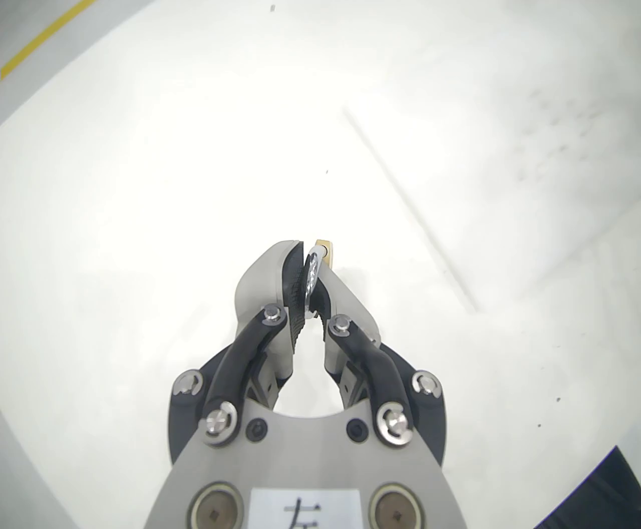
### Roughly how far is the spot at pixel 419,342 from the spot at pixel 511,435 in the actual scene?
About 11.2 cm

### Please verify whether the lens is less than 30 cm from the spot at pixel 504,136.
Yes

### What is the depth value of the spot at pixel 449,176?
About 18.9 cm

### Depth to the spot at pixel 67,324, please.
About 18.3 cm

### Depth estimate for the spot at pixel 511,435, please.
About 18.1 cm

### Please tell me the depth of the spot at pixel 226,34 as seen from the camera.
About 19.8 cm

### What's the depth to the spot at pixel 419,342?
About 18.3 cm

